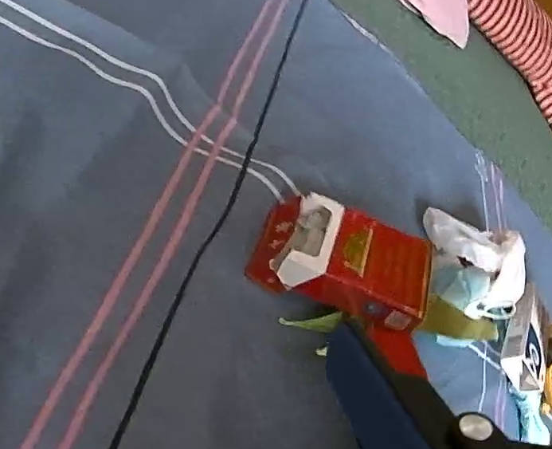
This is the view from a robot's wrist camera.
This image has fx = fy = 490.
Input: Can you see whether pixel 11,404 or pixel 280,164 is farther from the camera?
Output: Out of pixel 11,404 and pixel 280,164, the one further from the camera is pixel 280,164.
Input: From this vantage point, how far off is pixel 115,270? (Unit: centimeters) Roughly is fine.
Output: Pixel 115,270 has a depth from the camera of 22 cm.
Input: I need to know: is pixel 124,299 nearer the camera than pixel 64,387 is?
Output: No.
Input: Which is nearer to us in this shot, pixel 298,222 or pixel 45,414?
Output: Out of pixel 298,222 and pixel 45,414, closest to the camera is pixel 45,414.
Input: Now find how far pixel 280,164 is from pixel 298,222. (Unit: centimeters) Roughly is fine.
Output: The distance from pixel 298,222 to pixel 280,164 is 6 cm.
